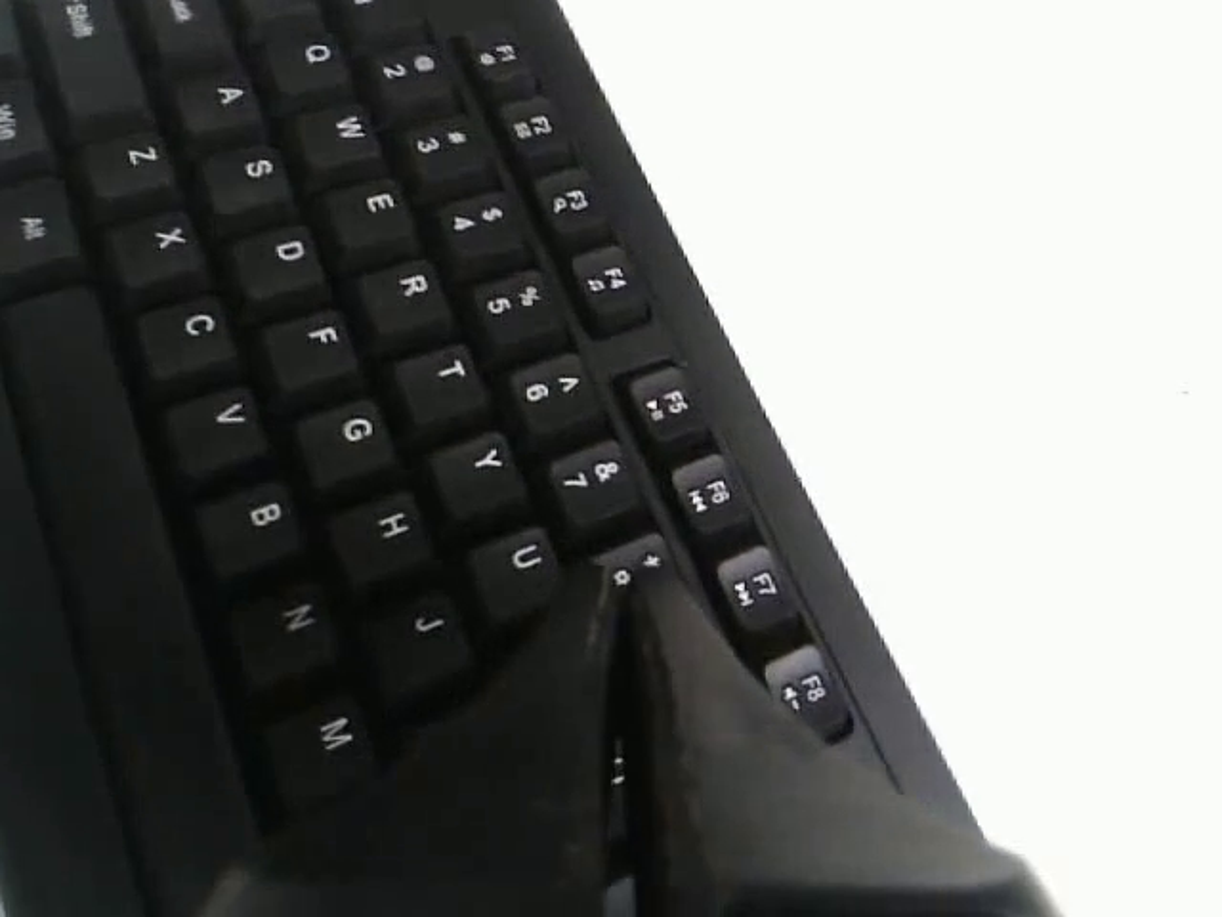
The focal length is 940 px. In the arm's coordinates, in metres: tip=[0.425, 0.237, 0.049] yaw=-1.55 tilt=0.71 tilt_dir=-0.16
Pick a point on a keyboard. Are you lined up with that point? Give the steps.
Keyboard: pixel (289, 342)
Going straight down, the gripper lands at: (577, 698)
Gap right in the picture ≈ -0.053 m
Gap up in the picture ≈ 0.061 m
Picture right, in the arm's axes = (cos(yaw), sin(yaw)) = (cos(-1.55), sin(-1.55)) = (0.021, -1.000)
Picture up, in the arm's axes = (-sin(yaw), cos(yaw)) = (1.000, 0.021)
Move = gap right × picture right + gap up × picture up = -0.053 × (0.021, -1.000) + 0.061 × (1.000, 0.021) = (0.060, 0.054) m
Target = tip + move = (0.425, 0.237) + (0.060, 0.054) = (0.485, 0.291) m
Distance to move = √(0.060² + 0.054²) = 0.081 m
Lined up (within 0.02 m)? 0.081 ≥ 0.02, so no
